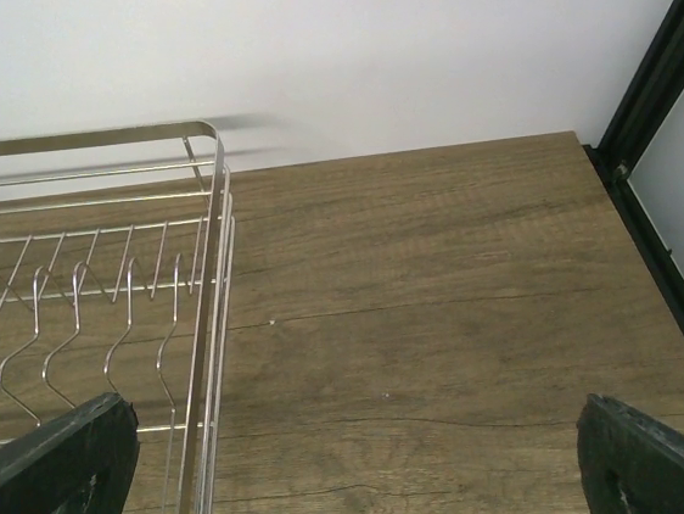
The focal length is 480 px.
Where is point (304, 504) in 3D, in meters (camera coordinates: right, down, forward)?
(-0.023, 0.156, 0.298)

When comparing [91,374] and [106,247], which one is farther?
[106,247]

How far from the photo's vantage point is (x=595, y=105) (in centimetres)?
43.8

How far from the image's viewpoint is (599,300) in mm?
359

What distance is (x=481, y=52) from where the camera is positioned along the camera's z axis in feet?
1.250

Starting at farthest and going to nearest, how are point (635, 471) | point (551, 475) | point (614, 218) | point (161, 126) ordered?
point (614, 218)
point (161, 126)
point (551, 475)
point (635, 471)

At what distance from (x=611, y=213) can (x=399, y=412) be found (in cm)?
25.2

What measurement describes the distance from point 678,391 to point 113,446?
1.183 ft

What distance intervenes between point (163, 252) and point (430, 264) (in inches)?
9.01

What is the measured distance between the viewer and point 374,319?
365 mm

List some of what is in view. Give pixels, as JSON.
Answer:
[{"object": "rack", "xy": [212, 327]}]

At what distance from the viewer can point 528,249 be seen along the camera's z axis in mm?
389

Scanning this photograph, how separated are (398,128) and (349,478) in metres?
0.298

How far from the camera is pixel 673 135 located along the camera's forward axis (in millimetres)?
414

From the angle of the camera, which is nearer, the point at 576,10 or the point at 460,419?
the point at 460,419

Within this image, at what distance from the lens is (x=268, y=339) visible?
0.363 meters

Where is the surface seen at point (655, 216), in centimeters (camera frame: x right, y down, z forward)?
(30.2, -3.9, 44.8)

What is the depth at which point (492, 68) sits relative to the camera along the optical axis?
0.394m
